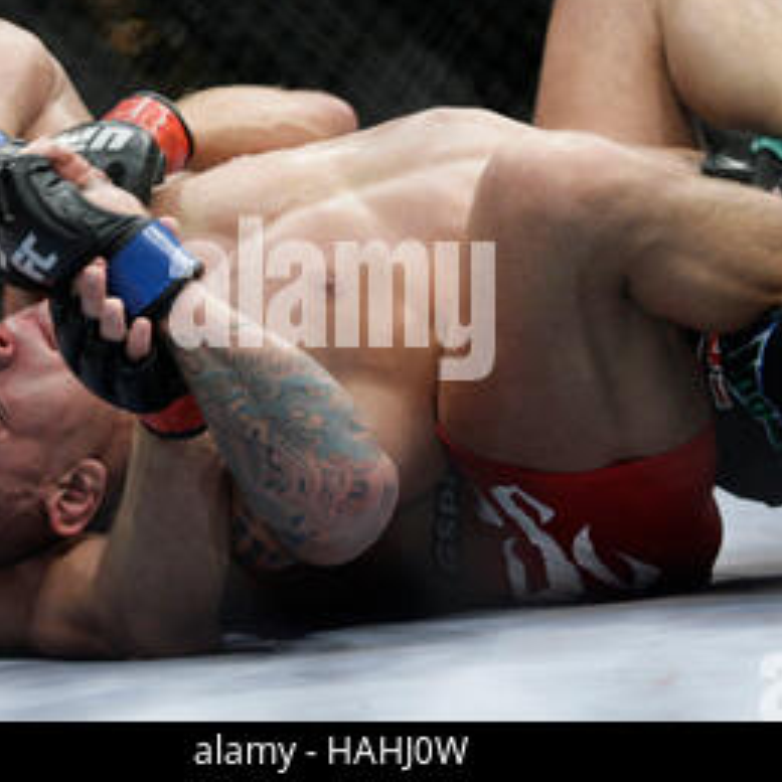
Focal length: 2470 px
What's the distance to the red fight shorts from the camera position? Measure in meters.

2.31

